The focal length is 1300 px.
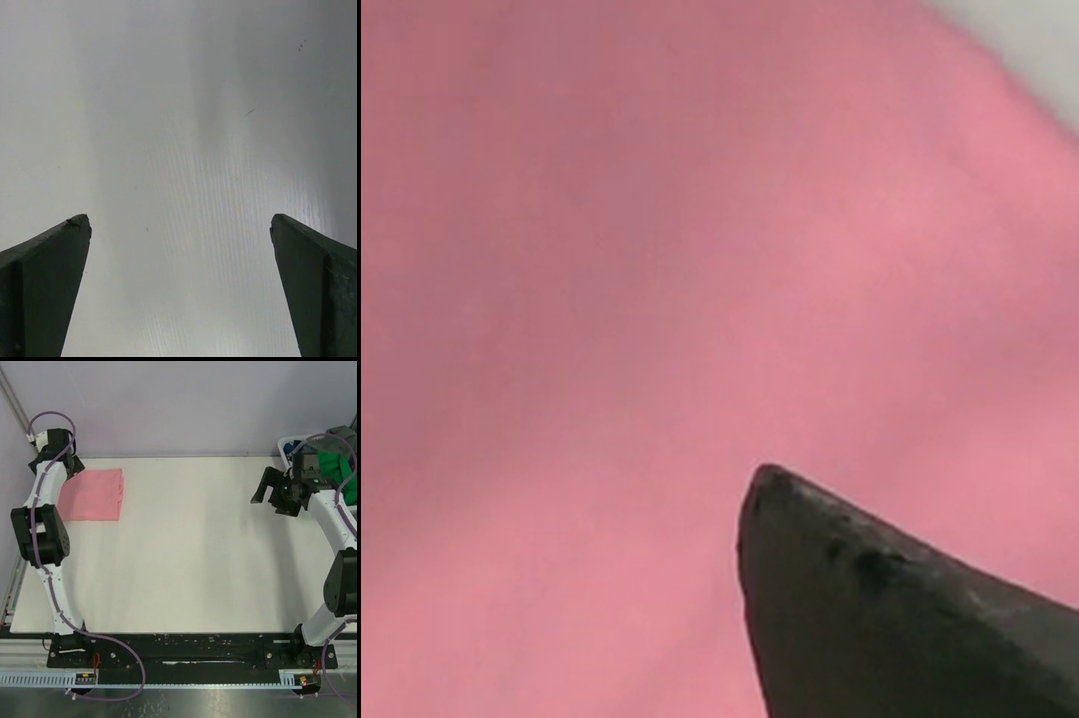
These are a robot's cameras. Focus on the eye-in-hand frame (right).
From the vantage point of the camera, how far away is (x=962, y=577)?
11.6 cm

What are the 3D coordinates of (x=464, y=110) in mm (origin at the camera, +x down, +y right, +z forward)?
(-50, -51, 258)

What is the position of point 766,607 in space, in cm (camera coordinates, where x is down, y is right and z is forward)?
(2.7, 0.4, 14.6)

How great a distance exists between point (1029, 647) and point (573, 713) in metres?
0.187

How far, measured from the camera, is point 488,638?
26.7 cm

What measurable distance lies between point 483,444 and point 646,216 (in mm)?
57

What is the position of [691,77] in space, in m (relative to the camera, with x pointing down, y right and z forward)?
(-0.058, -0.007, 0.271)

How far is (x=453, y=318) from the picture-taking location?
26.0 cm

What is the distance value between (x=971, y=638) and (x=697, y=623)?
0.595ft

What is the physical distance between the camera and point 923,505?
0.290 metres

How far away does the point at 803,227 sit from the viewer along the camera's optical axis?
27.9 cm

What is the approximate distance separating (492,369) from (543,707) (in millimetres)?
71

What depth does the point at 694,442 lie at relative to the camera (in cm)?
27.6

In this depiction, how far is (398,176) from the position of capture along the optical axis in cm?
25.5

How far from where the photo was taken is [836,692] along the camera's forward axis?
12.6 centimetres

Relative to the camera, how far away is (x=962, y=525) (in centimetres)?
29.3
